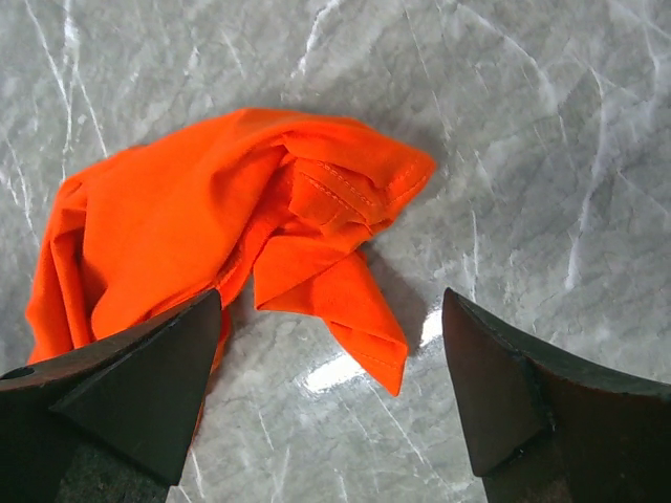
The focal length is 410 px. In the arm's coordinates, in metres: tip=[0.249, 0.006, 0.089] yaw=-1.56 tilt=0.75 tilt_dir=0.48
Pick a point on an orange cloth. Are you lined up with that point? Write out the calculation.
Orange cloth: at (274, 194)
Spot straight below the gripper: (394, 253)
Gap right in the image ≈ -0.056 m
Gap up in the image ≈ 0.032 m
Image right, in the arm's axes = (cos(yaw), sin(yaw)) = (cos(-1.56), sin(-1.56)) = (0.011, -1.000)
Image up, in the arm's axes = (-sin(yaw), cos(yaw)) = (1.000, 0.011)
Move = gap right * image right + gap up * image up = -0.056 * (0.011, -1.000) + 0.032 * (1.000, 0.011) = (0.031, 0.056) m
Target = tip + move = (0.249, 0.006) + (0.031, 0.056) = (0.280, 0.062) m
Distance to move = sqrt(0.031^2 + 0.056^2) = 0.064 m
Lined up (within 0.02 m)? 0.064 >= 0.02, so no
